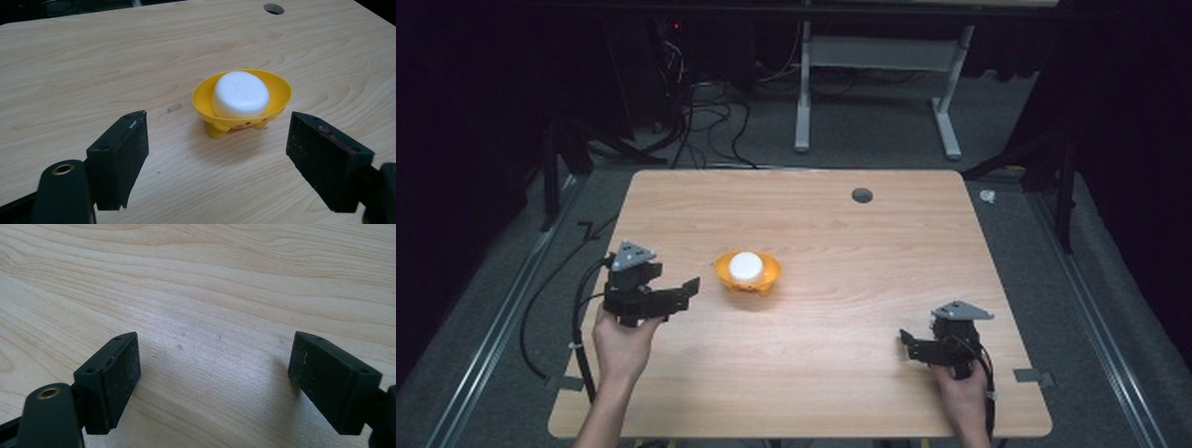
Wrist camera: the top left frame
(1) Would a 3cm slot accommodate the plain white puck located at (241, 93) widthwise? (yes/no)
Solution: No
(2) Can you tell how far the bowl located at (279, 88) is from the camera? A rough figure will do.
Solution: 26cm
